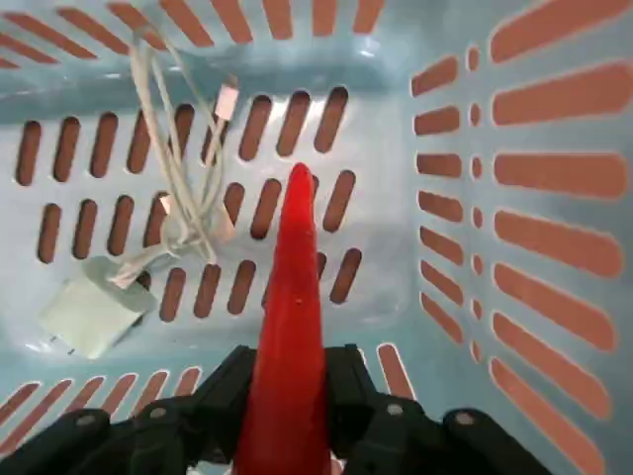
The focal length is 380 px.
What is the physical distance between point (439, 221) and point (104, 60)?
18.9cm

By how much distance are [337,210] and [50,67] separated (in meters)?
0.168

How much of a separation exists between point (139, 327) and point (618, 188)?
0.249m

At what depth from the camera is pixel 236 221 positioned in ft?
0.755

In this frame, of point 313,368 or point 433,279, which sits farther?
point 433,279

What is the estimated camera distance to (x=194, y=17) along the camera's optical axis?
0.158 metres

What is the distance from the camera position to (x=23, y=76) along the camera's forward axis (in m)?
0.200

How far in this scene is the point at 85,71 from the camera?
201 millimetres

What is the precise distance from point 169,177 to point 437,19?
0.155 m

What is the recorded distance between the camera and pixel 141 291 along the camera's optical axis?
0.762 ft

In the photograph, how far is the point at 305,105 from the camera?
21.8 centimetres

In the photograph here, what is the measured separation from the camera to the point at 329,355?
132 mm

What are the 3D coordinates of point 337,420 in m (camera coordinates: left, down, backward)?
(-0.005, 0.049, -0.105)

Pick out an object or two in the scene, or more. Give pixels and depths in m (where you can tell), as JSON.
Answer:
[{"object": "charger", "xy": [94, 318], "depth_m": 0.214}, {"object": "toy carrot", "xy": [295, 326], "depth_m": 0.130}, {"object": "thin white cable", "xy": [183, 188]}]

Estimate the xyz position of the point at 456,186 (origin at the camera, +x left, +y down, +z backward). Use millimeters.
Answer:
(-59, -24, -164)

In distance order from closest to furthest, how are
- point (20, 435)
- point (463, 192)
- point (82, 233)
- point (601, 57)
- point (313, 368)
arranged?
point (601, 57), point (313, 368), point (463, 192), point (20, 435), point (82, 233)

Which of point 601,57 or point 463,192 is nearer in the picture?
point 601,57

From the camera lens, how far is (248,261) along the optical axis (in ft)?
0.775
